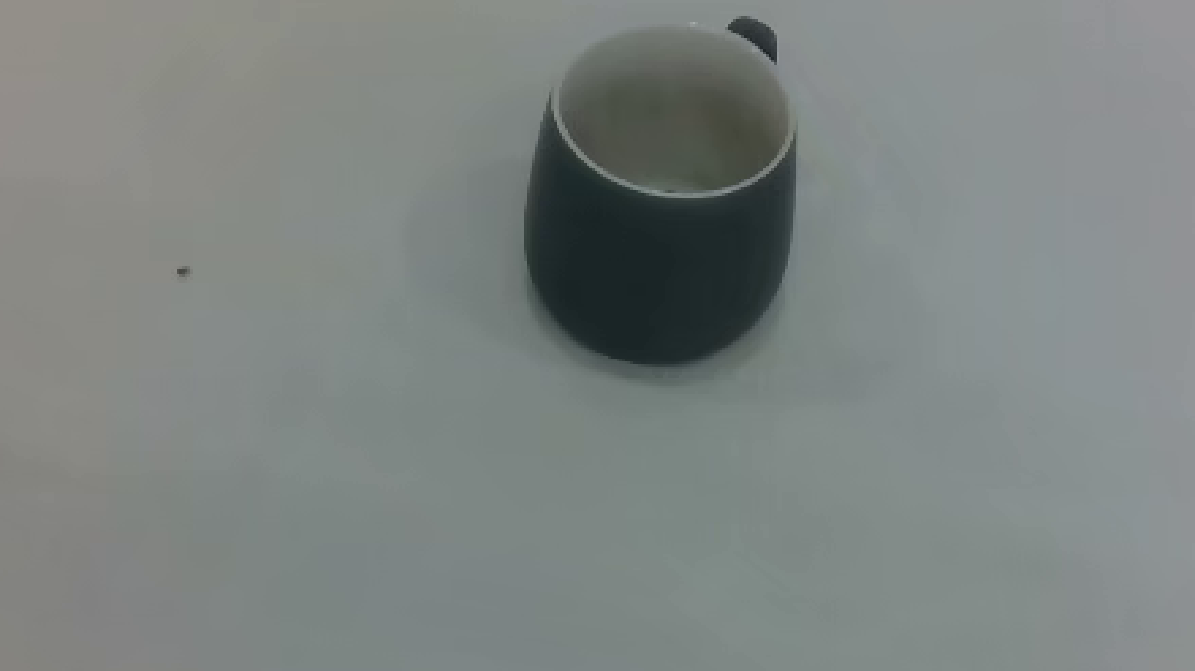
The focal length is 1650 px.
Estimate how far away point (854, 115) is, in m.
0.662
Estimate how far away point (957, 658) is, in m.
0.538
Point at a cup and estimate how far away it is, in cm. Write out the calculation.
Location: (661, 207)
Opposite edges: (659, 28), (659, 362)
Size in the image = 362 - 28 = 334 px
Physical size ≈ 11.3 cm
Distance from the camera = focal length × physical size / size in the image = 1650 × 11.3 / 334 = 55.8 cm
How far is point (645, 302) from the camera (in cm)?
55.9
